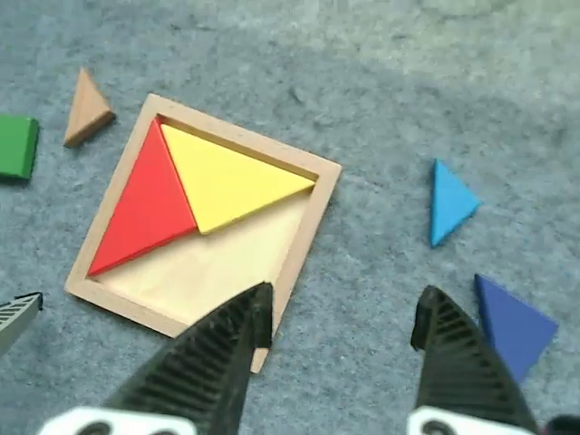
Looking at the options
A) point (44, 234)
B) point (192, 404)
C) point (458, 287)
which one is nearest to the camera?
point (192, 404)

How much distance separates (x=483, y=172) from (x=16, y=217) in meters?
0.27

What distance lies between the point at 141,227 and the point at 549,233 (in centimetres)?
22.1

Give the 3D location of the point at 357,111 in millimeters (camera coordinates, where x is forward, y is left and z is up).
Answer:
(234, -33, 61)

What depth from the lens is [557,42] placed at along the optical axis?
0.745ft

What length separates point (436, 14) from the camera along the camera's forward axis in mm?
235

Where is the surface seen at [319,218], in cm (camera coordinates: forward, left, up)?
(22.1, -1.0, 0.0)

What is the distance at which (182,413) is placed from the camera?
0.08 meters

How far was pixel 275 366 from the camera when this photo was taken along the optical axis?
0.22m

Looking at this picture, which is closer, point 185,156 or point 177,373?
point 177,373

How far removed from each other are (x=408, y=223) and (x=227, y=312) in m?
0.14

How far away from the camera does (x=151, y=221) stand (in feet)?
0.75

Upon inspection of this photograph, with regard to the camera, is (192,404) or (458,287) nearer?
(192,404)

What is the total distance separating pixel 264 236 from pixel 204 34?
0.418 feet

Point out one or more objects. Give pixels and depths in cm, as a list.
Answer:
- big red triangle (146, 204): 22.9 cm

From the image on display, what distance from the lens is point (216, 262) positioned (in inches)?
9.09

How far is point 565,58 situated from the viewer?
0.23 meters

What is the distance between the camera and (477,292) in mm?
217
